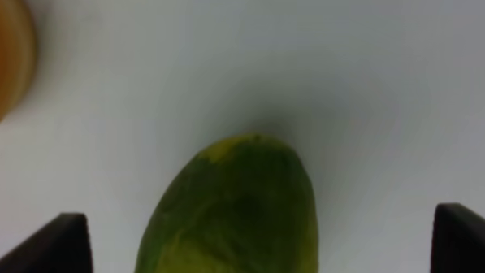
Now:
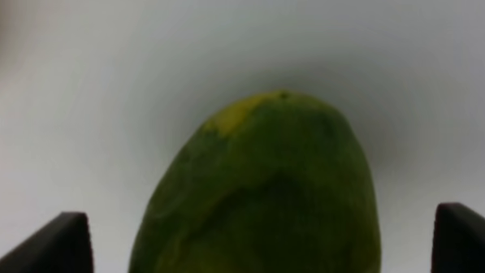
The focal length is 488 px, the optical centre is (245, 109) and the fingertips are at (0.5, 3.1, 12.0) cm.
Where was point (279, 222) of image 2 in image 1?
[242, 226]
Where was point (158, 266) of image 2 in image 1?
[162, 252]
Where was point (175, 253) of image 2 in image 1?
[176, 242]
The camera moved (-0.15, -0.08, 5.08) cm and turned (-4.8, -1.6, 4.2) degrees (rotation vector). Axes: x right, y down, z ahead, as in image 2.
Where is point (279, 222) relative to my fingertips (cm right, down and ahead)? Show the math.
In image 1: (242, 226)
Lens distortion: small
Without the rotation = (242, 226) rotated by (4.8, 1.6, -4.2) degrees = (263, 183)
Disparity in y = 183 - 222 = -39 px
Pixels from centre = 183 - 109 = 74 px
Depth = (focal length * move down - pixels from centre * move ahead) / disparity = (488 * (-0.08) - 74 * 5.08) / (-39) = (-39.04 - 375.92) / (-39) = -414.96 / (-39) = 10.6 cm
Right of the camera = (x - centre x) * depth / focal length = (279 - 245) * 10.6 / 488 = 0.7 cm
Down from the camera = (y - centre y) * depth / focal length = (222 - 109) * 10.6 / 488 = 2.5 cm
Offset = (right, down, depth) - fingertips = (0.7, 2.5, 10.6) - (0.5, 3.1, 12.0) = (0.2, -0.6, -1.4) cm
Between the fingers? maybe
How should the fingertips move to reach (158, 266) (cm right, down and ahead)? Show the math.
In image 1: (162, 252)
Lens distortion: small
Without the rotation = (162, 252) rotated by (4.8, 1.6, -4.2) degrees = (186, 213)
Disparity in y = 213 - 266 = -53 px
Pixels from centre = 213 - 109 = 104 px
Depth = (focal length * move down - pixels from centre * move ahead) / disparity = (488 * (-0.08) - 104 * 5.08) / (-53) = (-39.04 - 528.32) / (-53) = -567.36 / (-53) = 10.7 cm
Right of the camera = (x - centre x) * depth / focal length = (158 - 245) * 10.7 / 488 = -1.9 cm
Down from the camera = (y - centre y) * depth / focal length = (266 - 109) * 10.7 / 488 = 3.4 cm
Offset = (right, down, depth) - fingertips = (-1.9, 3.4, 10.7) - (0.5, 3.1, 12.0) = (-2.4, 0.3, -1.3) cm
Between the fingers? maybe
